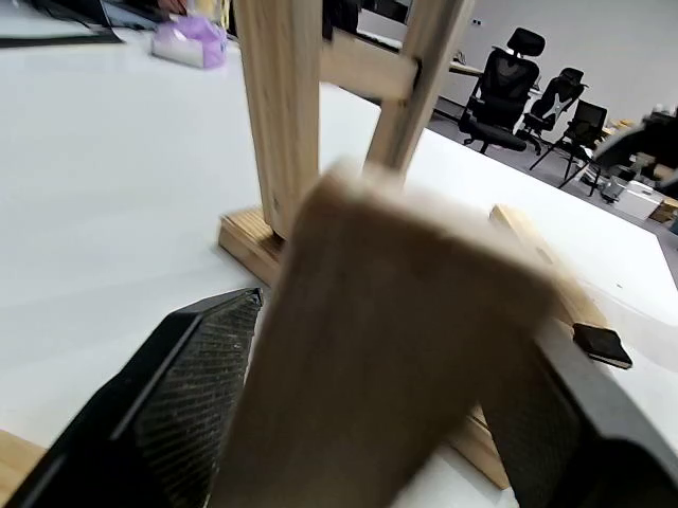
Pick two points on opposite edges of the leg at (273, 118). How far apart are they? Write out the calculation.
Physical size: about 3.6 cm
Endpoints: (250, 118), (318, 118)
Apparent size = 318 - 250 = 68 px
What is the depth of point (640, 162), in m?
0.254
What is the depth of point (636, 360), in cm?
28.5
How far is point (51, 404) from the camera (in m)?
0.135
